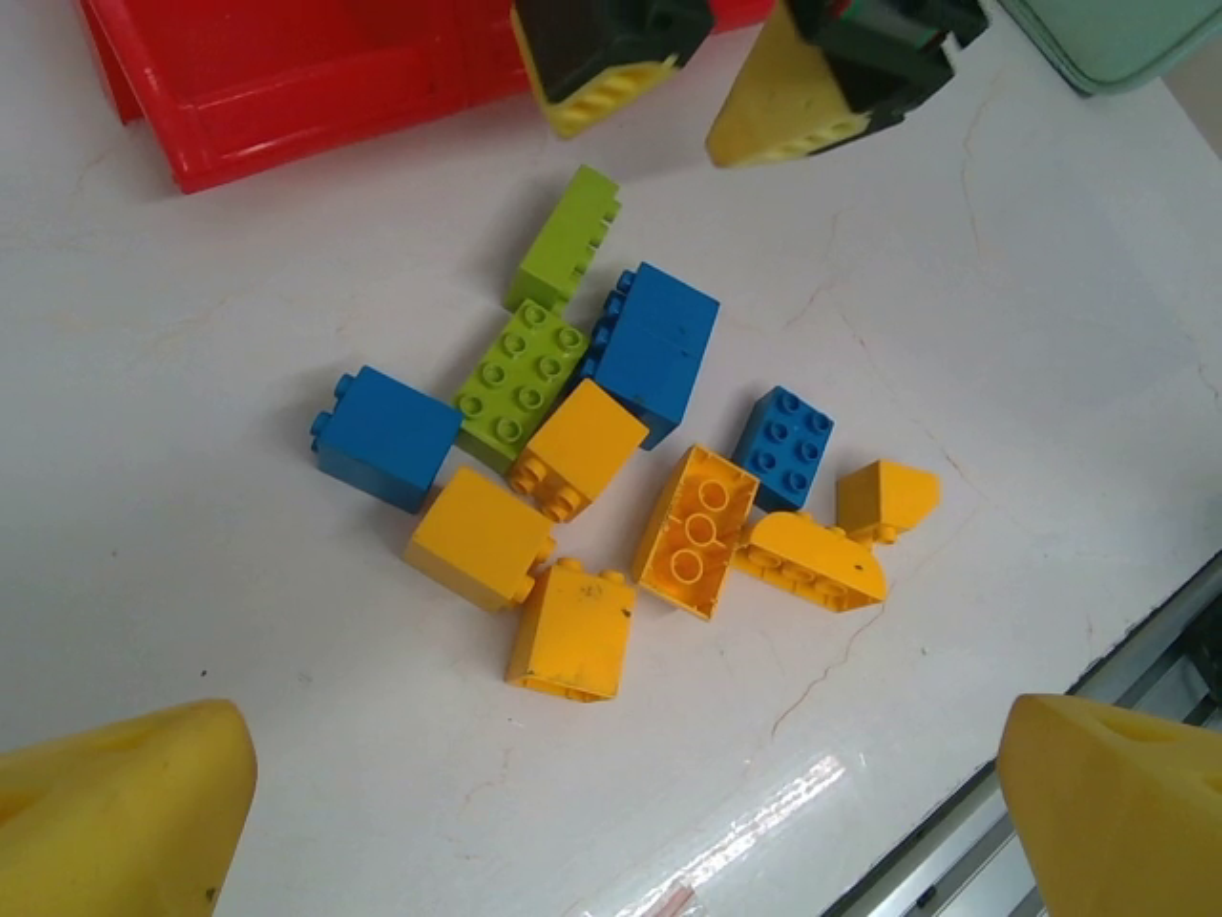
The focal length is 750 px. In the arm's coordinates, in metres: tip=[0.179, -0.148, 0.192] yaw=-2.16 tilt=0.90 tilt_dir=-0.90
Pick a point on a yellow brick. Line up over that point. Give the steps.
Yellow brick: at (482, 543)
Spot straight below the gripper: (432, 758)
Gap right in the image: about 0.006 m
Gap up in the image: about 0.067 m
Image right, in the arm's axes = (cos(yaw), sin(yaw)) = (cos(-2.16), sin(-2.16)) = (-0.556, -0.831)
Image up, in the arm's axes = (-sin(yaw), cos(yaw)) = (0.831, -0.556)
Move = gap right * image right + gap up * image up = 0.006 * (-0.556, -0.831) + 0.067 * (0.831, -0.556) = (0.052, -0.042) m
Goal = tip + move = (0.179, -0.148) + (0.052, -0.042) = (0.231, -0.190) m
Length of the move = sqrt(0.052^2 + (-0.042)^2) = 0.067 m
Lined up to begin with (within 0.02 m)? 0.067 >= 0.02, so no
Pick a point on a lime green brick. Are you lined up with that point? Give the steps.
Lime green brick: at (554, 268)
Spot straight below the gripper: (432, 758)
Gap right in the image: about 0.028 m
Gap up in the image: about 0.180 m
Image right, in the arm's axes = (cos(yaw), sin(yaw)) = (cos(-2.16), sin(-2.16)) = (-0.556, -0.831)
Image up, in the arm's axes = (-sin(yaw), cos(yaw)) = (0.831, -0.556)
Move = gap right * image right + gap up * image up = 0.028 * (-0.556, -0.831) + 0.180 * (0.831, -0.556) = (0.134, -0.123) m
Goal = tip + move = (0.179, -0.148) + (0.134, -0.123) = (0.313, -0.271) m
Length of the move = sqrt(0.134^2 + (-0.123)^2) = 0.182 m
Lined up (within 0.02 m)? 0.182 >= 0.02, so no
